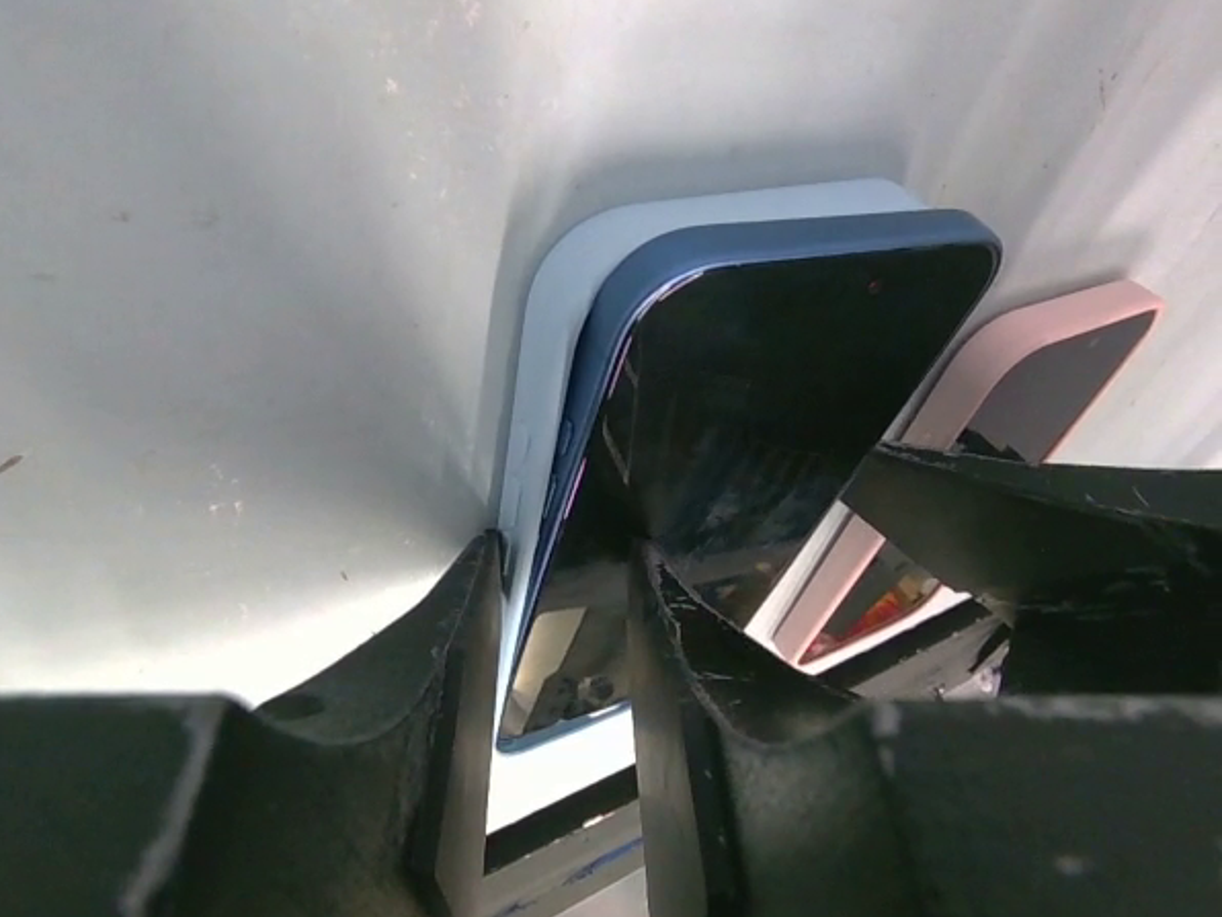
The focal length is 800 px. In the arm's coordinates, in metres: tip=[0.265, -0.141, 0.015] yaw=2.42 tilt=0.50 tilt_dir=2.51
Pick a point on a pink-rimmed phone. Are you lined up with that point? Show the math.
Pink-rimmed phone: pixel (1020, 384)
Spot straight below the gripper: (563, 556)
Error right in the picture: about 0.126 m
Error up in the picture: about -0.010 m (measured in the arm's xy plane; from this camera angle, the point appears above the landing spot)
Picture right, in the arm's axes = (cos(yaw), sin(yaw)) = (cos(2.42), sin(2.42)) = (-0.751, 0.661)
Picture up, in the arm's axes = (-sin(yaw), cos(yaw)) = (-0.661, -0.751)
Move = error right * picture right + error up * picture up = 0.126 * (-0.751, 0.661) + (-0.010) * (-0.661, -0.751) = (-0.088, 0.091) m
New position = tip + move = (0.265, -0.141) + (-0.088, 0.091) = (0.177, -0.050) m
Length of the move = sqrt((-0.088)^2 + 0.091^2) = 0.127 m
Lined up (within 0.02 m)? 0.127 >= 0.02, so no
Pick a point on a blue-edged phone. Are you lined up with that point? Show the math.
Blue-edged phone: pixel (751, 353)
Spot straight below the gripper: (563, 556)
Error right in the picture: about 0.026 m
Error up in the picture: about 0.047 m
Picture right, in the arm's axes = (cos(yaw), sin(yaw)) = (cos(2.42), sin(2.42)) = (-0.751, 0.661)
Picture up, in the arm's axes = (-sin(yaw), cos(yaw)) = (-0.661, -0.751)
Move = error right * picture right + error up * picture up = 0.026 * (-0.751, 0.661) + 0.047 * (-0.661, -0.751) = (-0.051, -0.018) m
New position = tip + move = (0.265, -0.141) + (-0.051, -0.018) = (0.214, -0.159) m
Length of the move = sqrt((-0.051)^2 + (-0.018)^2) = 0.054 m
Lined up (within 0.02 m)? 0.054 >= 0.02, so no
